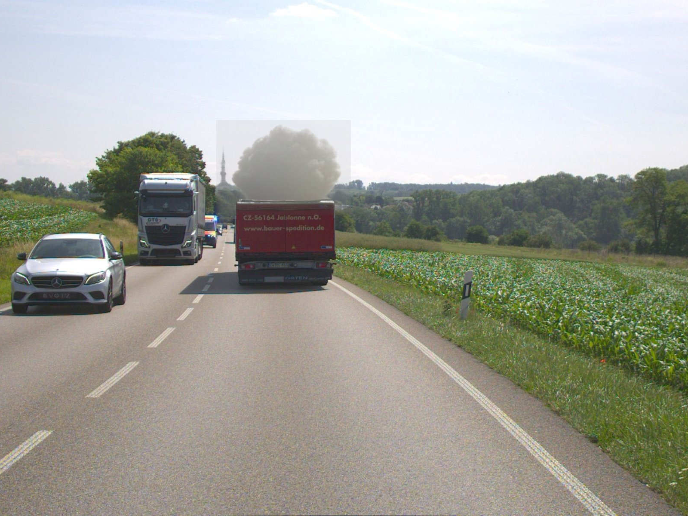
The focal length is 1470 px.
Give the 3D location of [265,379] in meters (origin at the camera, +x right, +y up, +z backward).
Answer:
(-0.80, -1.23, -15.01)

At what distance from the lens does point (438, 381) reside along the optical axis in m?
14.9

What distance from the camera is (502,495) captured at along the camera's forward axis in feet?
28.3

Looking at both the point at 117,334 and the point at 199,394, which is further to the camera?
the point at 117,334

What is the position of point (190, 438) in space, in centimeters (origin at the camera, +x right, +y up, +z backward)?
(-111, -130, -1069)

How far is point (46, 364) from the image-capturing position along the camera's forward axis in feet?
54.7

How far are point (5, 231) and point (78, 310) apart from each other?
34794 millimetres

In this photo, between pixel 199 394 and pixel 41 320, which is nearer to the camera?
pixel 199 394

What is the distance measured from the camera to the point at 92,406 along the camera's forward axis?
12607 mm

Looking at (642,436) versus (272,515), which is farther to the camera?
(642,436)

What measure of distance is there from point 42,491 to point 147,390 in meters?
5.41

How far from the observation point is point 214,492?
859 cm

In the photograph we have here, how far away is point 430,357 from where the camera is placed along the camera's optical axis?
1768 centimetres

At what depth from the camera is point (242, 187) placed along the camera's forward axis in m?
36.6

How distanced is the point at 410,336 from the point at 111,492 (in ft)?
42.2

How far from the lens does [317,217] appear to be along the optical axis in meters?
36.8

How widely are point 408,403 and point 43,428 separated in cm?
333

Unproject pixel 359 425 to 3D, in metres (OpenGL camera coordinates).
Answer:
(0.12, -1.31, -11.52)

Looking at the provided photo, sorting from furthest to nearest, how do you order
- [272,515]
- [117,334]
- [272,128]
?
[272,128] → [117,334] → [272,515]

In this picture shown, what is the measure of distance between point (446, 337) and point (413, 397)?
24.4ft

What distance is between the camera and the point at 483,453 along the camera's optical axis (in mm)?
10080

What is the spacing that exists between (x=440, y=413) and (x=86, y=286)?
16103 mm

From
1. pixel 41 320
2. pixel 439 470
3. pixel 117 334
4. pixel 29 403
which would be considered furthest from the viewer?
pixel 41 320
